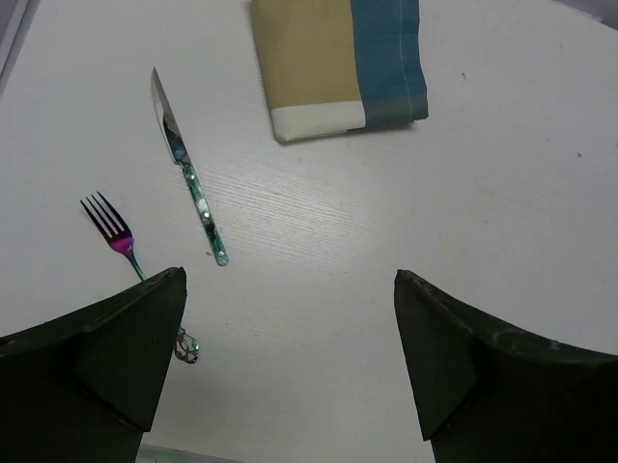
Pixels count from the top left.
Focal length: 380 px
Prompt: How far must the jaws travel forward to reach the level of the iridescent pink fork near (110, 224)?
Response: 18.1 centimeters

Prompt: gripper has to go right for the green marbled handle near (191, 178)?
Response: Nope

Prompt: How much lateral travel brings the tool tip in line with the iridescent pink fork near (110, 224)?
Response: Left 20.0 centimeters

Prompt: how far do I still have to push forward to be even with the green marbled handle near (191, 178)
Response: 23.3 centimeters

